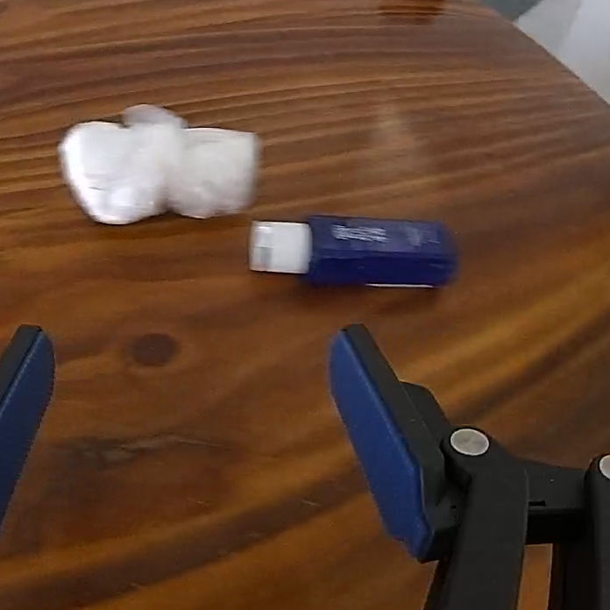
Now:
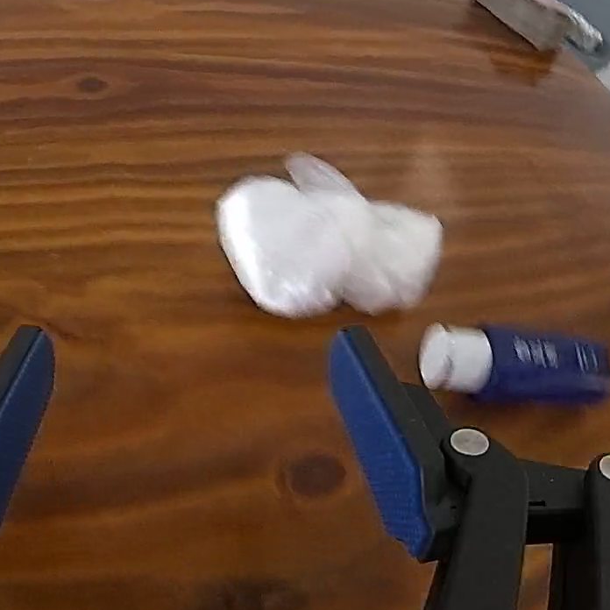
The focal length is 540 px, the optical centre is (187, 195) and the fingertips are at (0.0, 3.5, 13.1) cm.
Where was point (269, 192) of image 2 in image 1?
[96, 132]
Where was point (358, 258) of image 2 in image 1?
[172, 173]
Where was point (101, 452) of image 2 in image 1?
out of view
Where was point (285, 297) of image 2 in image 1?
[115, 211]
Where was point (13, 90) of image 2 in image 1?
out of view
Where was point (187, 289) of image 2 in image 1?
[50, 220]
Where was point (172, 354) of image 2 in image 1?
[37, 269]
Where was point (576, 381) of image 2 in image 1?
[405, 254]
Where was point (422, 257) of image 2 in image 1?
[239, 166]
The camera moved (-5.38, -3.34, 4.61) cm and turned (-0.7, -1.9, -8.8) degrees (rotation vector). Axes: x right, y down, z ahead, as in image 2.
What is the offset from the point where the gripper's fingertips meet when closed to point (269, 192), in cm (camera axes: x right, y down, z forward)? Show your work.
Match in image 1: (96, 132)
Lens distortion: small
With the camera's turn undone = (96, 132) rotated by (0.7, 1.9, 8.8) degrees = (125, 114)
Disparity in x = 125 - 269 = -144 px
Pixels from centre = 125 - 187 = -62 px
Depth = (focal length * move right - pixels from centre * move ahead) / disparity = (540 * (-5.38) - (-62) * 4.61) / (-144) = (-2905.2 - (-285.82)) / (-144) = -2619.38 / (-144) = 18.2 cm
Right of the camera = (x - centre x) * depth / focal length = (269 - 187) * 18.2 / 540 = 2.8 cm
Down from the camera = (y - centre y) * depth / focal length = (192 - 195) * 18.2 / 540 = -0.1 cm
From the fingertips = (right, down, depth) - fingertips = (2.8, -0.1, 18.2) - (0.0, 3.5, 13.1) = (2.8, -3.6, 5.1) cm
If I closed now, would that point be between the fingertips? no
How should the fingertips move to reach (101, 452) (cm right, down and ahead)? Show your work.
Match in image 1: out of view, so can't triangulate
Depth ~ 14.4 cm
Right of the camera ~ -2.5 cm
Down from the camera ~ 7.5 cm
From the fingertips = (right, down, depth) - fingertips = (-2.5, 7.5, 14.4) - (0.0, 3.5, 13.1) = (-2.5, 4.0, 1.3) cm
If I closed now, would that point be between the fingertips? no
